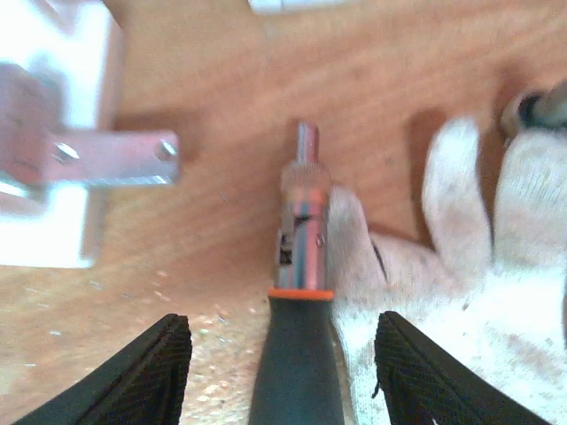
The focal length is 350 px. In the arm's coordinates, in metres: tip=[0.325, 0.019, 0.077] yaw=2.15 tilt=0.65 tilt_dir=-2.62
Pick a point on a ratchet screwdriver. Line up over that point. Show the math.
Ratchet screwdriver: pixel (296, 389)
Going straight down, the gripper lands at: (281, 315)
Gap right in the picture ≈ 0.005 m
Gap up in the picture ≈ -0.025 m
Picture right, in the arm's axes = (cos(yaw), sin(yaw)) = (cos(2.15), sin(2.15)) = (-0.547, 0.837)
Picture up, in the arm's axes = (-sin(yaw), cos(yaw)) = (-0.837, -0.547)
Move = gap right × picture right + gap up × picture up = 0.005 × (-0.547, 0.837) + (-0.025) × (-0.837, -0.547) = (0.018, 0.018) m
New position = tip + move = (0.325, 0.019) + (0.018, 0.018) = (0.343, 0.037) m
Length of the move = √(0.018² + 0.018²) = 0.025 m
Lined up before the move (within 0.02 m)? 0.025 ≥ 0.02, so no
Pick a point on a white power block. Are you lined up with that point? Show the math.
White power block: pixel (67, 42)
Going straight down, the gripper lands at: (281, 315)
Gap right in the picture ≈ -0.094 m
Gap up in the picture ≈ 0.117 m
Picture right, in the arm's axes = (cos(yaw), sin(yaw)) = (cos(2.15), sin(2.15)) = (-0.547, 0.837)
Picture up, in the arm's axes = (-sin(yaw), cos(yaw)) = (-0.837, -0.547)
Move = gap right × picture right + gap up × picture up = -0.094 × (-0.547, 0.837) + 0.117 × (-0.837, -0.547) = (-0.047, -0.143) m
New position = tip + move = (0.325, 0.019) + (-0.047, -0.143) = (0.278, -0.124) m
Length of the move = √((-0.047)² + (-0.143)²) = 0.151 m
Lined up (within 0.02 m)? 0.151 ≥ 0.02, so no
